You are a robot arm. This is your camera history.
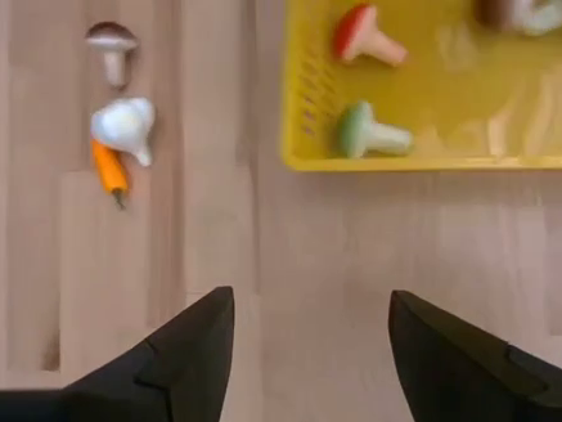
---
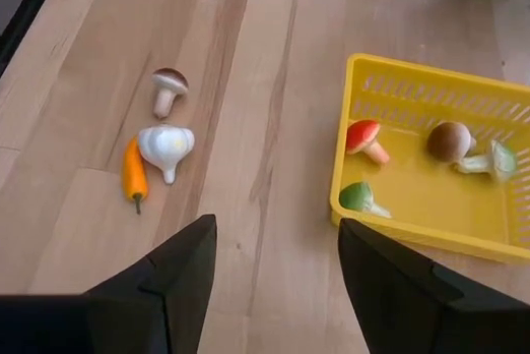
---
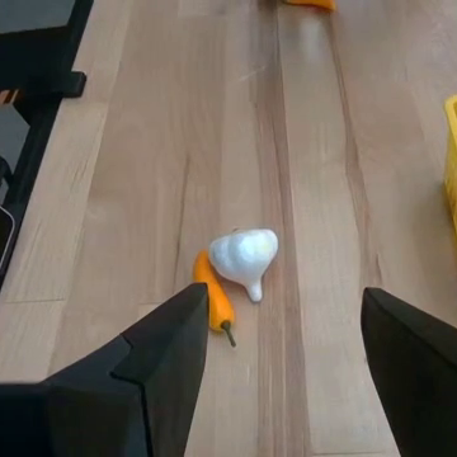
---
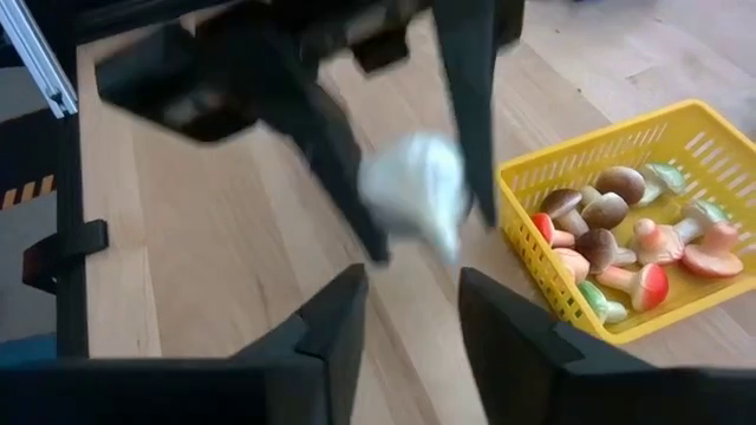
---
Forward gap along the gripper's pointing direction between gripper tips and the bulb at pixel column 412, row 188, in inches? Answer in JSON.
{"value_in": 0.5}

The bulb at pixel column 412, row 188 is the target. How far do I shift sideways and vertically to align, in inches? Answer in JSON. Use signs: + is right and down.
{"right_in": 0.0, "down_in": -0.9}

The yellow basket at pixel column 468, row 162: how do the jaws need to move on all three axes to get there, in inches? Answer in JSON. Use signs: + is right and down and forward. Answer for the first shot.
{"right_in": 2.3, "down_in": -1.1, "forward_in": 2.1}

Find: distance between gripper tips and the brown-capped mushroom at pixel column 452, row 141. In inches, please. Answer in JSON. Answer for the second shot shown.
{"value_in": 7.0}

